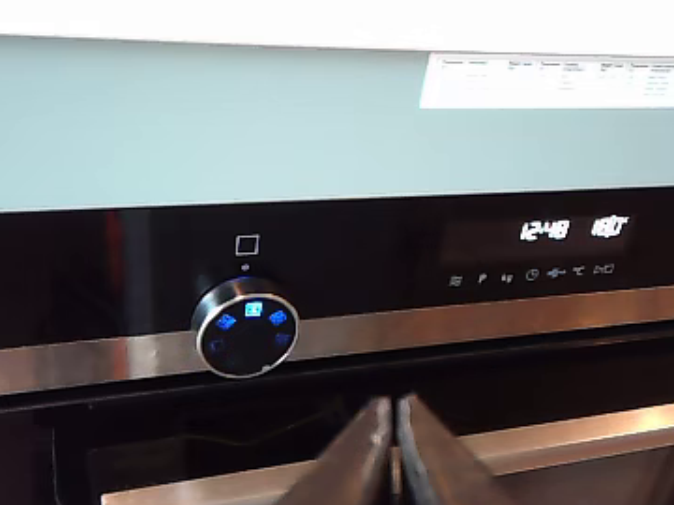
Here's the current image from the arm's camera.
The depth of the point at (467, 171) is 37.4 cm.
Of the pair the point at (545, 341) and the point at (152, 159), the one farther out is the point at (545, 341).
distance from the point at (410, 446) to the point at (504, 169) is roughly 28.4 cm
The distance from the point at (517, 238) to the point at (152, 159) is 18.2 cm.
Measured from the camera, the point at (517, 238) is 40.8 cm away.
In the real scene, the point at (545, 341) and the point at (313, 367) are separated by 13.4 cm, point to point.
